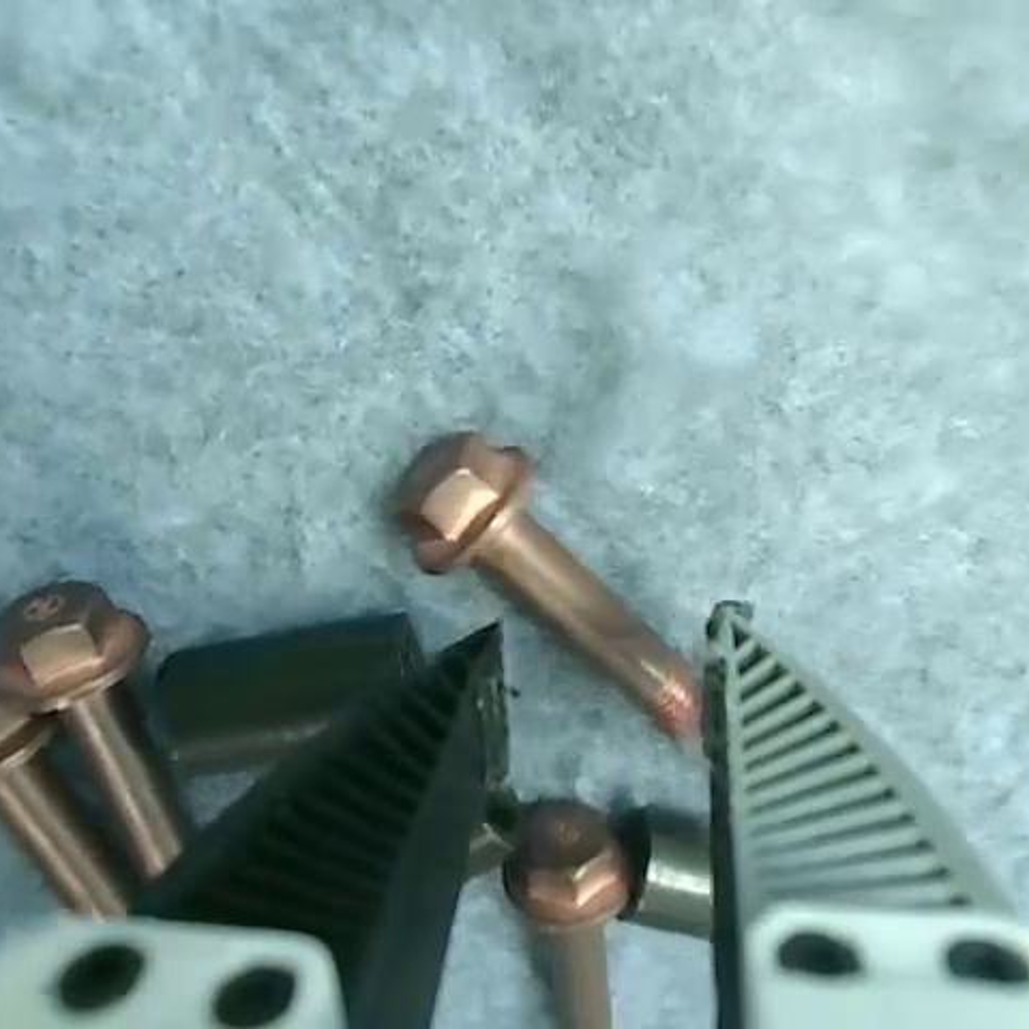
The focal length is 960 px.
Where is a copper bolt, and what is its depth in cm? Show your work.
Pixel: (564, 869)
Edges: (537, 930), (629, 891)
Size in the image = √((629 - 537)² + (930 - 891)²) = 100 px
Actual size ≈ 1.5 cm
Depth = focal length × actual size / size in the image = 960 × 1.5 / 100 = 14.4 cm
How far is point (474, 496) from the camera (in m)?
0.119
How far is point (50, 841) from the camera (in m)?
0.138
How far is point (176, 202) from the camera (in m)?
0.117
